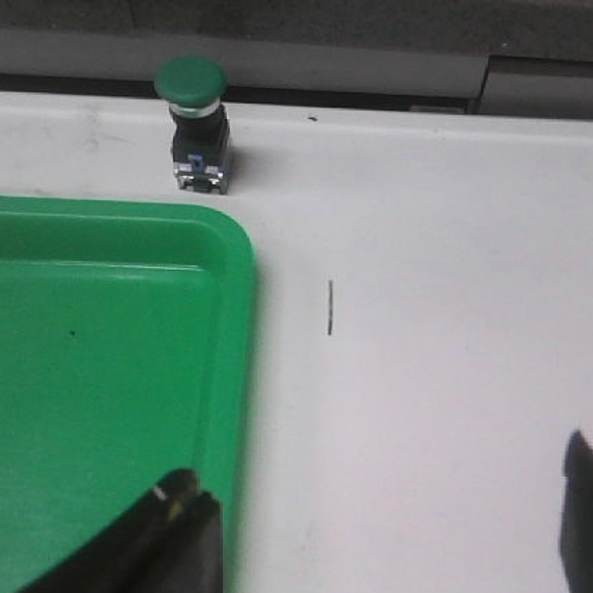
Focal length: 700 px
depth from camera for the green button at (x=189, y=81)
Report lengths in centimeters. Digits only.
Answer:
38.0
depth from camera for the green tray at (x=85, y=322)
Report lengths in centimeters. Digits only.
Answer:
37.6
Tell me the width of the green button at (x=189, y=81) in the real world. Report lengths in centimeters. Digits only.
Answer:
3.7
